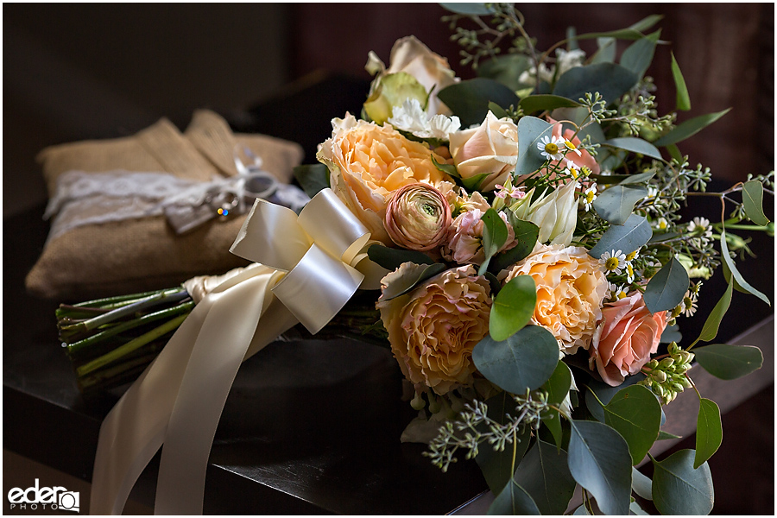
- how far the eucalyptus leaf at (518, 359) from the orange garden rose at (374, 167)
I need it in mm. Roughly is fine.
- 152 millimeters.
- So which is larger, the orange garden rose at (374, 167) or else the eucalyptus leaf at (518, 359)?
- The orange garden rose.
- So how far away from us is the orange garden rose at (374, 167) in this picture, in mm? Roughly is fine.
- 624 millimeters.
